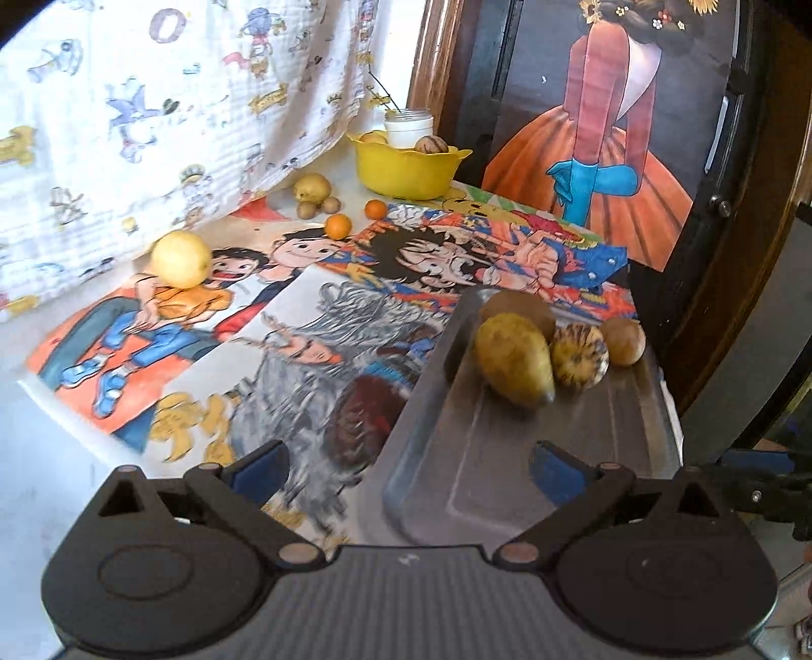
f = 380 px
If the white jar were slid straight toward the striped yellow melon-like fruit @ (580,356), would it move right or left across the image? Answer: Right.
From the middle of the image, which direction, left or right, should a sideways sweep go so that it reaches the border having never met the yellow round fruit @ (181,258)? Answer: Right.
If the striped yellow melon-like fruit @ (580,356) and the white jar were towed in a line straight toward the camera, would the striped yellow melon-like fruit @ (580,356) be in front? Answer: Yes.
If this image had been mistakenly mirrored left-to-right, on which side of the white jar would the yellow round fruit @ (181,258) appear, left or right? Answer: Right.
